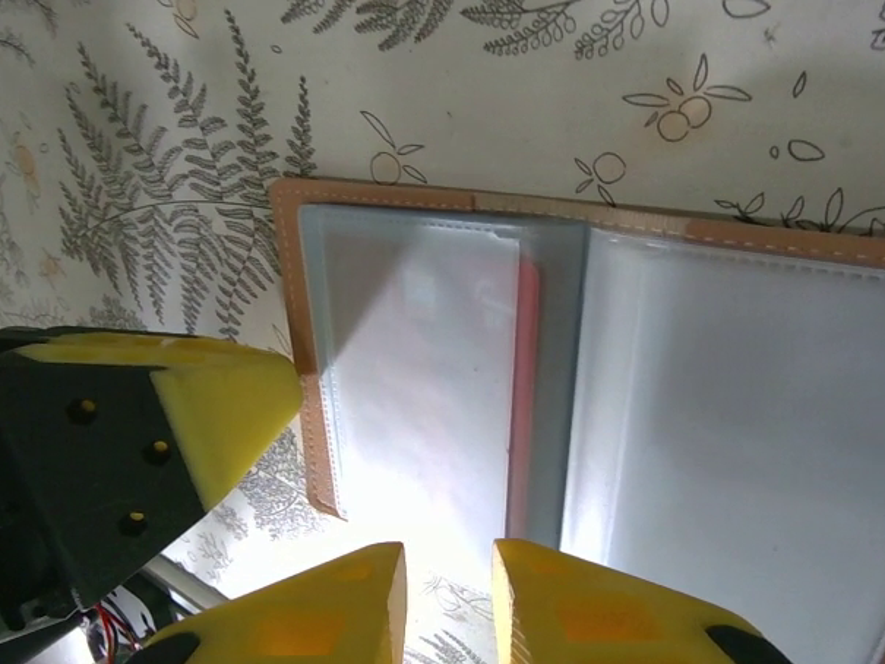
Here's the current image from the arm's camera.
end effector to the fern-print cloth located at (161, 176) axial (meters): 0.117
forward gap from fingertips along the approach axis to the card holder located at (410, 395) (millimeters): 51
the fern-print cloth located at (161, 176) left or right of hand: left
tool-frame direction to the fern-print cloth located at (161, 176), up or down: up
